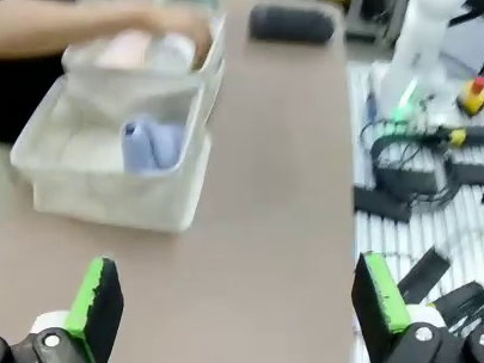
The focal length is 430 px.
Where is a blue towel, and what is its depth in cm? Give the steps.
Pixel: (152, 145)
Endpoints: (152, 120), (152, 172)
Size in pixels = 172 - 120 = 52 px
Physical size ≈ 7.4 cm
Distance from the camera = focal length * physical size / size in pixels = 430 * 7.4 / 52 = 61.2 cm
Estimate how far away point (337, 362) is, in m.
0.536
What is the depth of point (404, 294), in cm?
73.0
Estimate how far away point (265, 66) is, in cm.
96.7
